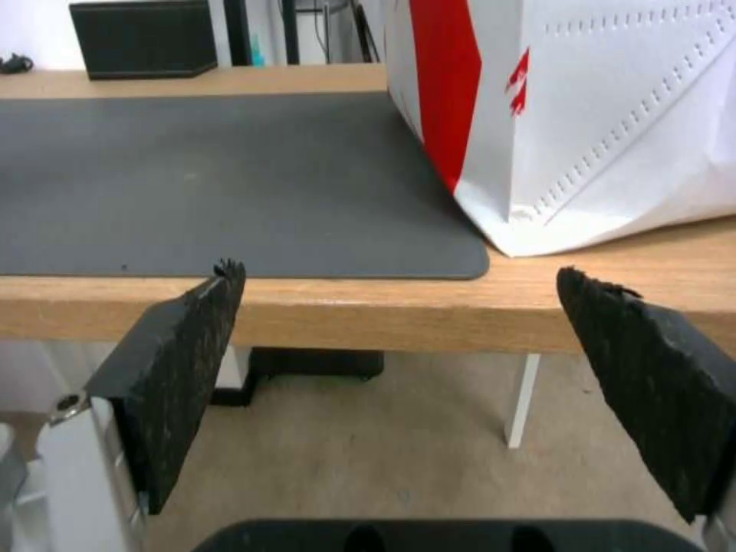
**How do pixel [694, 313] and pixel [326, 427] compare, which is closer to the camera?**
Pixel [694, 313].

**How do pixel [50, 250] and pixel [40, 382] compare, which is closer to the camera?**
Pixel [50, 250].

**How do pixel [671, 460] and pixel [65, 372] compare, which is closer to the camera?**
Pixel [671, 460].

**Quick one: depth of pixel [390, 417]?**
112 centimeters.

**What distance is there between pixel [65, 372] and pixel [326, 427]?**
81 centimeters.

